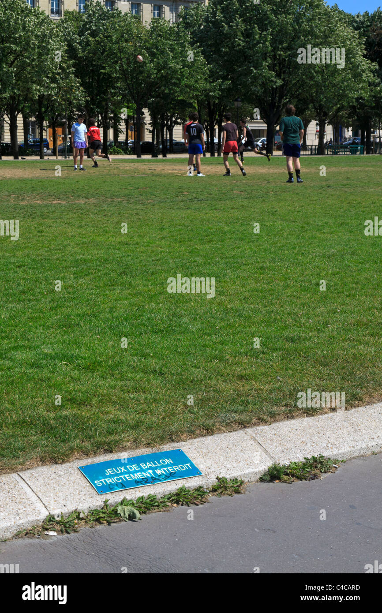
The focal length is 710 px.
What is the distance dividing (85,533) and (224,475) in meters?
1.02

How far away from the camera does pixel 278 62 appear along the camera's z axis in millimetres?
53938

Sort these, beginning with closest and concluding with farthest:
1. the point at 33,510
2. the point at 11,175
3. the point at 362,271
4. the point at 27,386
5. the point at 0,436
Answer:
the point at 33,510 < the point at 0,436 < the point at 27,386 < the point at 362,271 < the point at 11,175

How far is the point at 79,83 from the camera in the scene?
182ft

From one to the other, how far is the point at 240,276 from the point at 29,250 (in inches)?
145

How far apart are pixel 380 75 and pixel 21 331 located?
63.1 meters

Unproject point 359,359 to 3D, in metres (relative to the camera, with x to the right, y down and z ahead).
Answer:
(1.51, 0.47, 6.32)

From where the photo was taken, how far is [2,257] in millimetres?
10562

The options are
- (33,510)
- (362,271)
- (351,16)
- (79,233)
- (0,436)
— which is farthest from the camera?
(351,16)

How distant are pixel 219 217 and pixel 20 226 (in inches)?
161

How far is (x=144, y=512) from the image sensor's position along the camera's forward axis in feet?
13.4

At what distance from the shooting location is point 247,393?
555 centimetres

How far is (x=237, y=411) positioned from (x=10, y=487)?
5.98ft

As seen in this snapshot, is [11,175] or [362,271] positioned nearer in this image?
[362,271]

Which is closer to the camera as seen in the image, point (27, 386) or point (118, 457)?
point (118, 457)

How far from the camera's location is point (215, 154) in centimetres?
6738

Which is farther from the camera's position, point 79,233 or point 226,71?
point 226,71

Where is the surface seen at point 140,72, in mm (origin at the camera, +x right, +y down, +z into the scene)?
(-3517, -16468, 49594)

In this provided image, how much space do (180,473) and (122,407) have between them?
965mm

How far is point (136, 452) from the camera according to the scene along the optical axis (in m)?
4.66

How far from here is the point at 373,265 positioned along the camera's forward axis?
33.5 ft
